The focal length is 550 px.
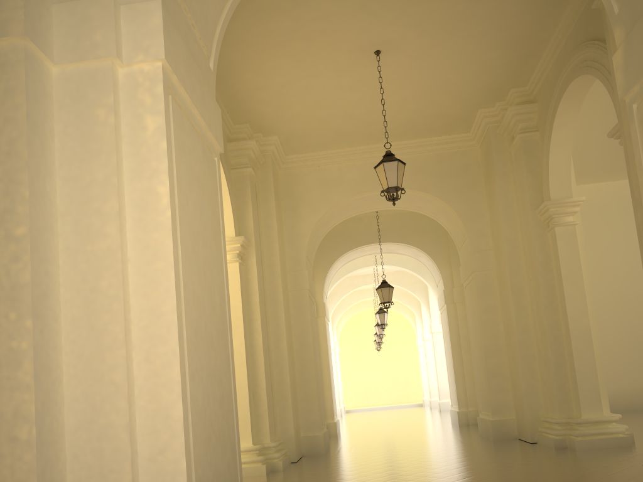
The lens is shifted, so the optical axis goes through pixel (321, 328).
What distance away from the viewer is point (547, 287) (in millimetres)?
9880

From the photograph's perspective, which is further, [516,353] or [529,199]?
[516,353]

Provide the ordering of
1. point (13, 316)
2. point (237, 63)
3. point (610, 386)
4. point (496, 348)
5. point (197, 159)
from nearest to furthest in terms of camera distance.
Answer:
1. point (13, 316)
2. point (197, 159)
3. point (237, 63)
4. point (496, 348)
5. point (610, 386)

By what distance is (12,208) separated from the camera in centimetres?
321

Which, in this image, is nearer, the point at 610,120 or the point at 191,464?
the point at 191,464

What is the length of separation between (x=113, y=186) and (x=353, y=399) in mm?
35326

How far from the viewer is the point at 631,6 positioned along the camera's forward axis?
450cm

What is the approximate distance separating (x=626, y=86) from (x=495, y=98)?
6406 millimetres

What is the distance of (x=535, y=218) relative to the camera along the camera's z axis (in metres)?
10.0

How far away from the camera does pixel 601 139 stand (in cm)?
1312

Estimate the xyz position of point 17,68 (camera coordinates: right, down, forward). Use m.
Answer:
(-1.82, -1.57, 3.30)

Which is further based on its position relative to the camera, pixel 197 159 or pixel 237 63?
pixel 237 63

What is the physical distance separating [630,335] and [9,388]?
16435mm

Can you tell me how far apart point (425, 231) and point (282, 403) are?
26.8ft

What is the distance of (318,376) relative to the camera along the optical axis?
1255 cm

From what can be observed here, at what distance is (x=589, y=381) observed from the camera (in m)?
9.30

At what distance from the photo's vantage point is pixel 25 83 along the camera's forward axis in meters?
3.29

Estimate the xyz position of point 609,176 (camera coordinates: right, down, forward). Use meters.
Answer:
(8.23, -4.36, 15.71)

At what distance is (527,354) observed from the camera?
414 inches

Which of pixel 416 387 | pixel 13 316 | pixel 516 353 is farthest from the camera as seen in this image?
pixel 416 387

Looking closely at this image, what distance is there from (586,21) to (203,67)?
6.03m

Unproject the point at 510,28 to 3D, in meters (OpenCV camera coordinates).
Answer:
(2.92, -4.63, 8.47)

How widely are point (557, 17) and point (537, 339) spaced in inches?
210
